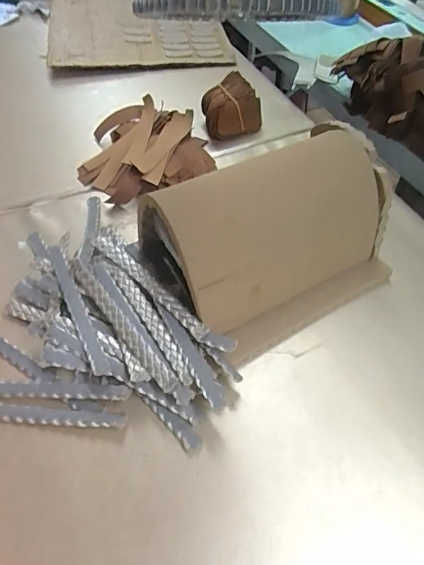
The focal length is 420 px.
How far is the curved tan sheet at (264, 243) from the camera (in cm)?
36.4
